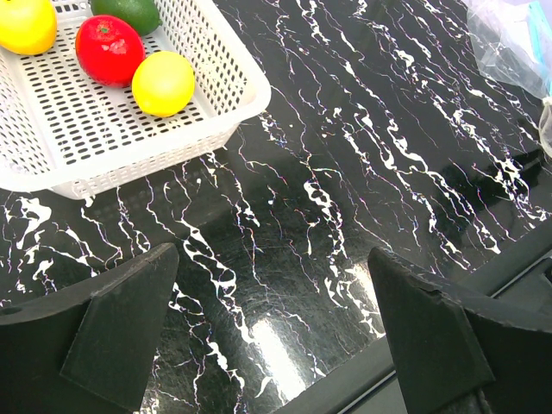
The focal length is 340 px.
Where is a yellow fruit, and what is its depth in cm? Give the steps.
Position in the image: (164, 82)
Endpoints: (155, 114), (171, 52)
Apparent size = √((171 - 155)² + (114 - 52)²) = 64 px
Real size ≈ 7.5 cm
Distance = focal length × real size / apparent size = 340 × 7.5 / 64 = 39.8 cm
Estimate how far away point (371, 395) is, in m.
0.340
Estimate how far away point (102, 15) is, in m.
0.428
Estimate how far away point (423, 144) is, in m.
0.508
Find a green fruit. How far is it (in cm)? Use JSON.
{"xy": [141, 13], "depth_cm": 43.4}
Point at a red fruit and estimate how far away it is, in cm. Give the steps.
Position in the image: (109, 47)
Endpoints: (92, 78), (124, 21)
Apparent size = √((124 - 92)² + (78 - 21)²) = 65 px
Real size ≈ 7.6 cm
Distance = focal length × real size / apparent size = 340 × 7.6 / 65 = 39.8 cm
